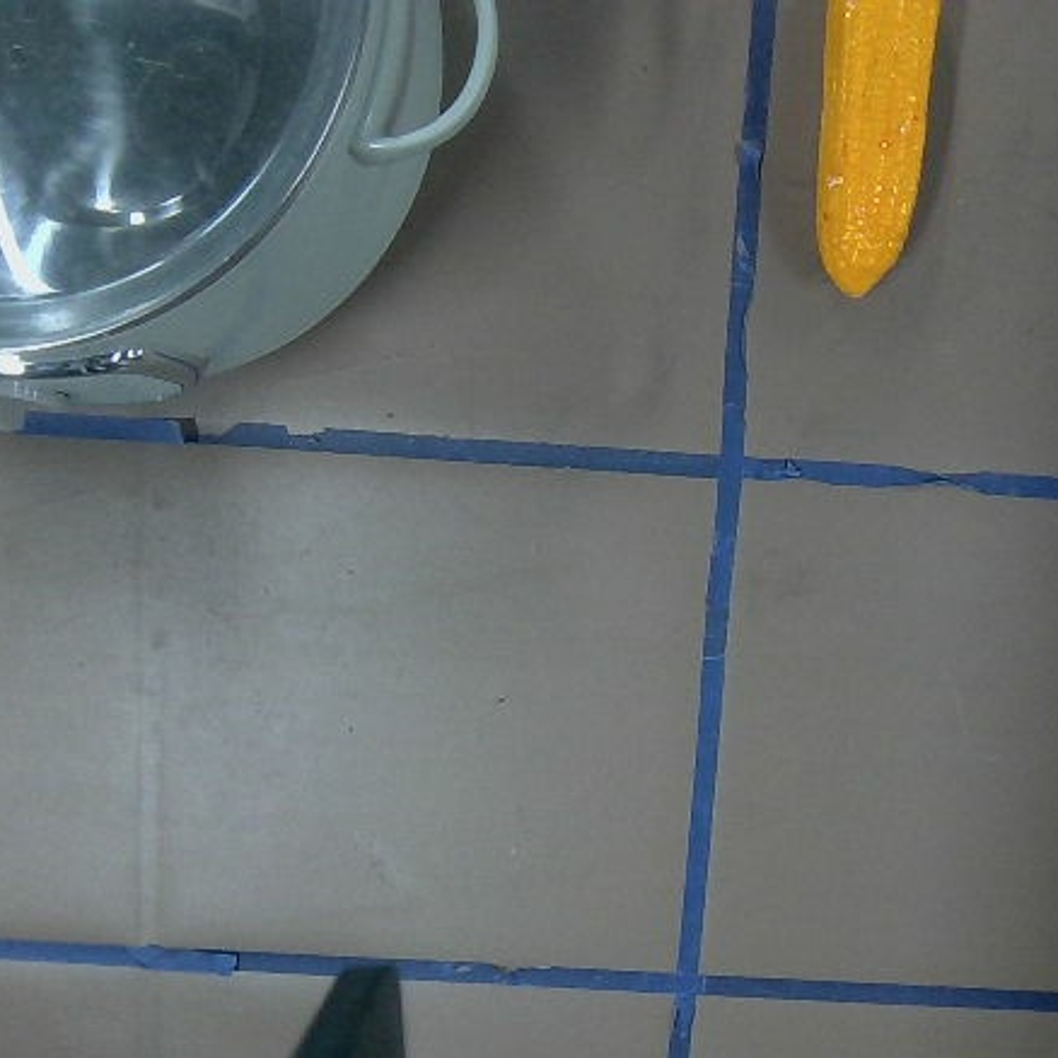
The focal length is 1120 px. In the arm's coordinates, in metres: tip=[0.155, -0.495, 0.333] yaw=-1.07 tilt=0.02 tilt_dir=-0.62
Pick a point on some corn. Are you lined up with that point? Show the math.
Corn: pixel (880, 42)
Going straight down, the gripper lands at: (667, 649)
Offset right in the image ≈ 0.083 m
Offset up in the image ≈ 0.237 m
Image right, in the arm's axes = (cos(yaw), sin(yaw)) = (cos(-1.07), sin(-1.07)) = (0.480, -0.877)
Image up, in the arm's axes = (-sin(yaw), cos(yaw)) = (0.877, 0.480)
Move = offset right * image right + offset up * image up = 0.083 * (0.480, -0.877) + 0.237 * (0.877, 0.480) = (0.248, 0.041) m
Target = tip + move = (0.155, -0.495) + (0.248, 0.041) = (0.403, -0.454) m
Distance to move = sqrt(0.248^2 + 0.041^2) = 0.251 m
Lined up (within 0.02 m)? 0.251 >= 0.02, so no
